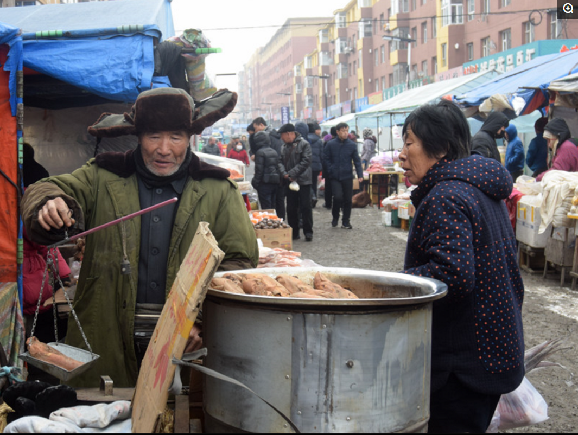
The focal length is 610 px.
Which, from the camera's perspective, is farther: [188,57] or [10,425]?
[188,57]

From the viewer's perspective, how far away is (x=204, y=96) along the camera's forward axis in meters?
7.35

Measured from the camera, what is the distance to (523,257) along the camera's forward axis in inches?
347

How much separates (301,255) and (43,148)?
13.9 ft

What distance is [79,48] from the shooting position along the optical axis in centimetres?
572

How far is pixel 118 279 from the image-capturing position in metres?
2.66

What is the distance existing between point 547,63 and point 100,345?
44.6 ft

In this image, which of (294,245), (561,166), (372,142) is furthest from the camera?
(372,142)

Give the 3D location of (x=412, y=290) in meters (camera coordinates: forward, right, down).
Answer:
(2.18, 0.44, 0.26)

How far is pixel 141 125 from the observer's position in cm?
273

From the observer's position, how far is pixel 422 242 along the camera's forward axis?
2.28 m

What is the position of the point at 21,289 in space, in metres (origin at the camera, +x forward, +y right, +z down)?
(4.36, -1.91, 0.52)

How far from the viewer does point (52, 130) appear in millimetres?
7402

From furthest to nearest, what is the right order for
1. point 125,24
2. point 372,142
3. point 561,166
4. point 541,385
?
point 372,142, point 561,166, point 125,24, point 541,385

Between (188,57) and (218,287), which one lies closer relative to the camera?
(218,287)

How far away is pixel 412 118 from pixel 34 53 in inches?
171

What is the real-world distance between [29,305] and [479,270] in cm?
359

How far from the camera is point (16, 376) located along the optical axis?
9.16 feet

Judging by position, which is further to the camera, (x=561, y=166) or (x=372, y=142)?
(x=372, y=142)

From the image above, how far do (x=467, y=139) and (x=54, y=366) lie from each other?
6.07ft

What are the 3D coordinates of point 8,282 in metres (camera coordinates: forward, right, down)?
(4.28, -1.96, 0.46)

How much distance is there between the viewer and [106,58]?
18.7ft

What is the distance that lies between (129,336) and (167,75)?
4.56 meters
